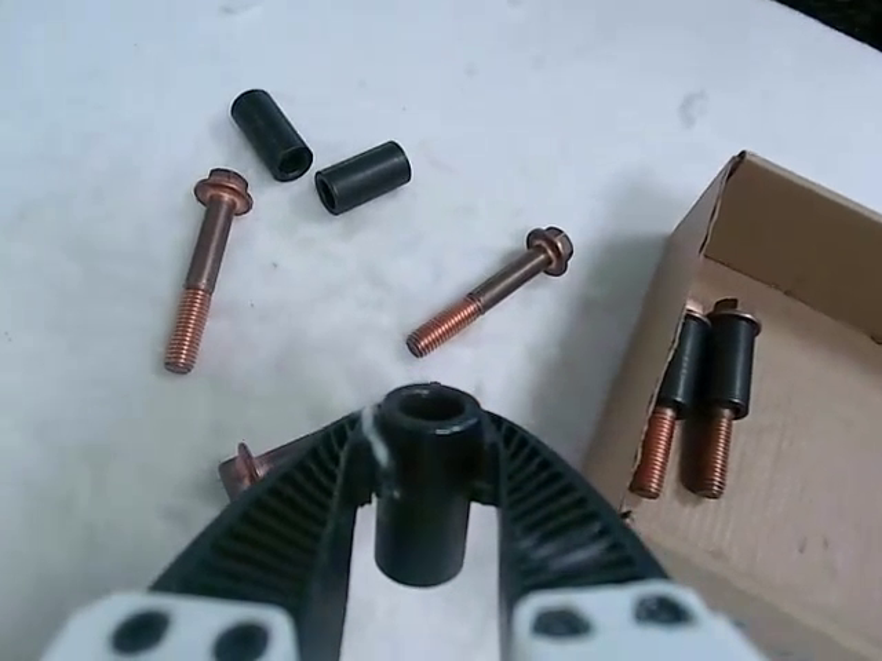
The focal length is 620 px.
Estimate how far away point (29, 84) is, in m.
0.247
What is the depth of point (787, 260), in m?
0.247
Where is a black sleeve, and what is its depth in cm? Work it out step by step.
Position in the image: (430, 503)
Endpoints: (423, 383), (445, 583)
Apparent span = √((445 − 423)² + (583 − 383)²) = 201 px
Real span ≈ 4.2 cm
Depth = focal length × real span / apparent span = 620 × 4.2 / 201 = 13.0 cm
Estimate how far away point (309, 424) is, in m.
0.205
